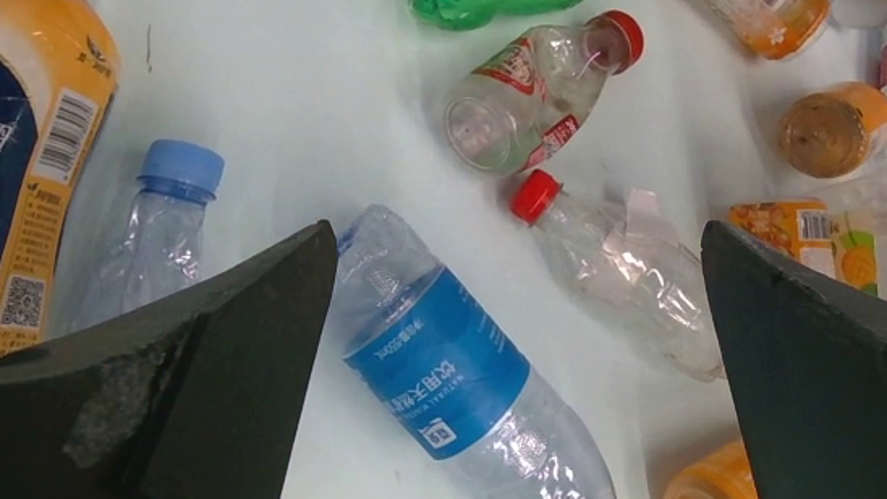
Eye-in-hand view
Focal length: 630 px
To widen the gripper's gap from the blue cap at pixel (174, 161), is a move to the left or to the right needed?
right
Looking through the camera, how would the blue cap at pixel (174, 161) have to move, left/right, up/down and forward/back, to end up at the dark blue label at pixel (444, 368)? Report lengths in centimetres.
right: 12, down: 9, back: 0
